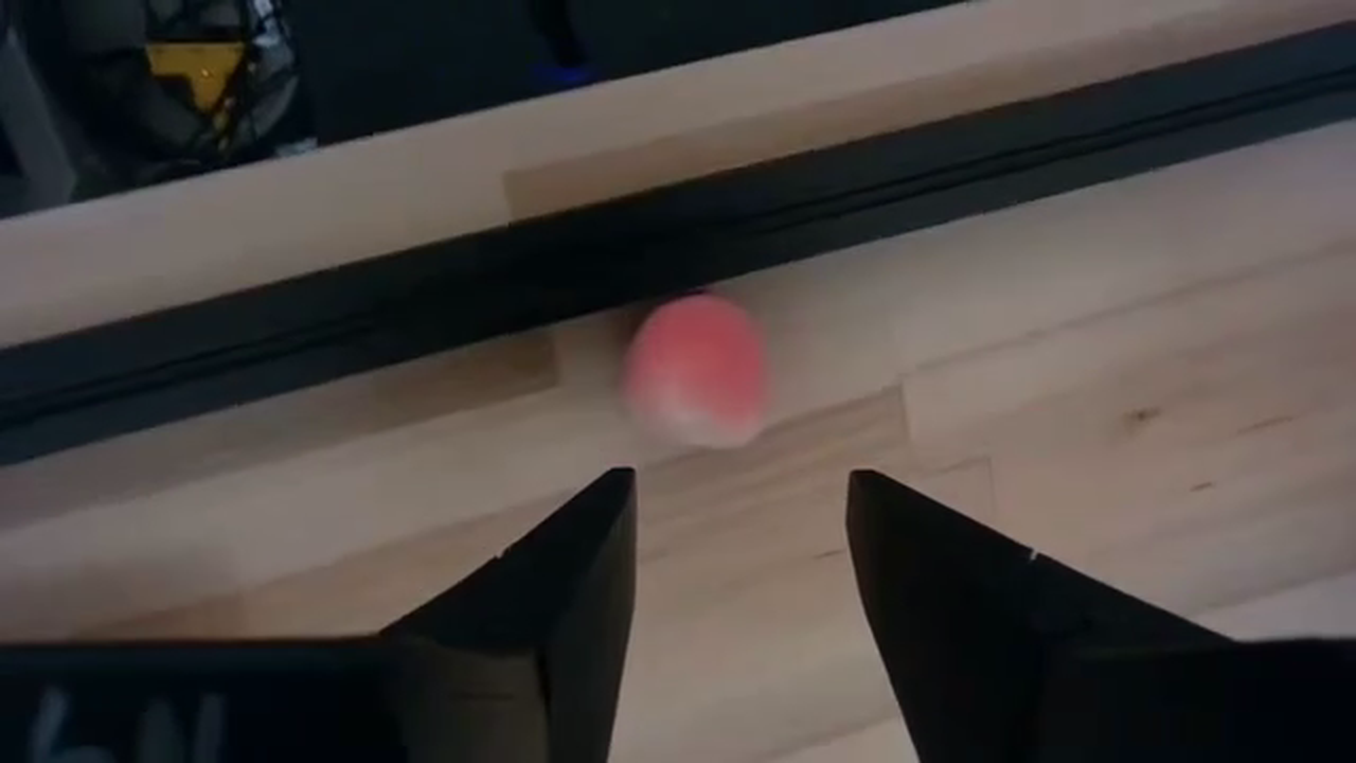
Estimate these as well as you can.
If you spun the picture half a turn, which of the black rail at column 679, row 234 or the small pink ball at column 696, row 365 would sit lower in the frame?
the black rail
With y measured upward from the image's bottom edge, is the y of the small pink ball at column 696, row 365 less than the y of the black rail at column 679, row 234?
yes
